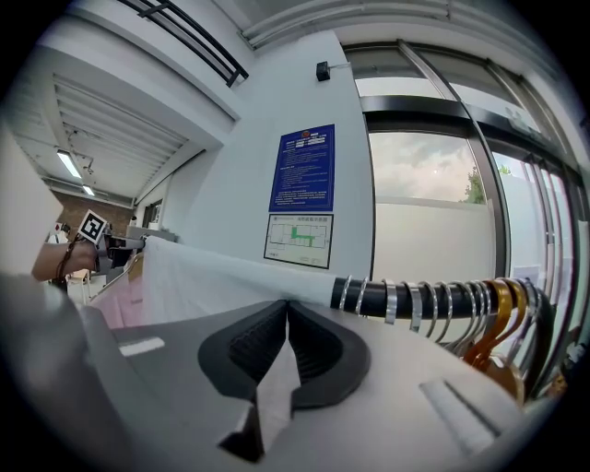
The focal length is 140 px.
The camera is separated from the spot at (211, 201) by 90.4 centimeters.
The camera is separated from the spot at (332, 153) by 55.2 centimeters.
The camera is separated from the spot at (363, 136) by 50.4 centimeters.
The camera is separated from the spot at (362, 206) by 48.0 centimeters.
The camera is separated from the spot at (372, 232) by 46.1 centimeters.
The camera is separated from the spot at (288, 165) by 64.0 centimeters.
